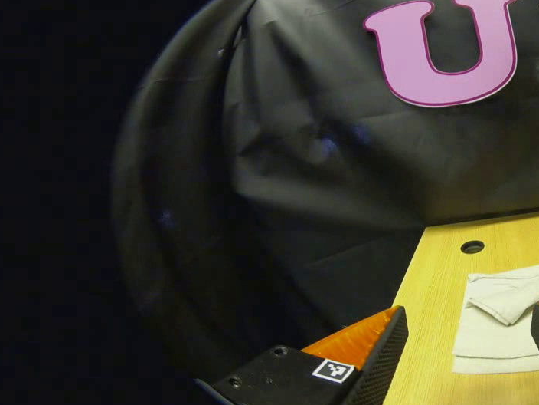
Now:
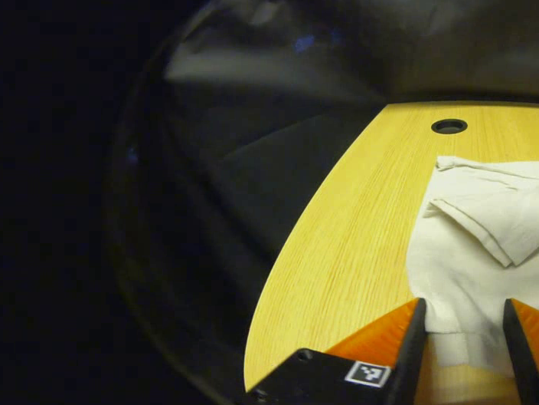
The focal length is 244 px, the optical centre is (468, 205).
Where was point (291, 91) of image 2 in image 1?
[351, 220]
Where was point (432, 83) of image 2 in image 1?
[456, 212]
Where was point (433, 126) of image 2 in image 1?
[462, 248]
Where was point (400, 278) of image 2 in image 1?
[454, 342]
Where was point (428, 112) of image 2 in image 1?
[457, 234]
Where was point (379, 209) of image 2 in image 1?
[438, 308]
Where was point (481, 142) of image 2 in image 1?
[494, 257]
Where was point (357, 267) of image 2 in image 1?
[431, 339]
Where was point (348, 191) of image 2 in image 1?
[417, 298]
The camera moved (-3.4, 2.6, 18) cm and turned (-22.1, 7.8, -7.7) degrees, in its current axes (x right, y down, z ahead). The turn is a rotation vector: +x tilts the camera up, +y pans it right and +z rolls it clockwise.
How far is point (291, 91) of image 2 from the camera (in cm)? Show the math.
In image 1: (351, 220)
Lens distortion: too large to triangulate
Depth by eye ≈ 30.8 cm
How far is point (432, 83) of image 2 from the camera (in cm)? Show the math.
In image 1: (456, 212)
Lens distortion: too large to triangulate
Depth by eye ≈ 37.8 cm
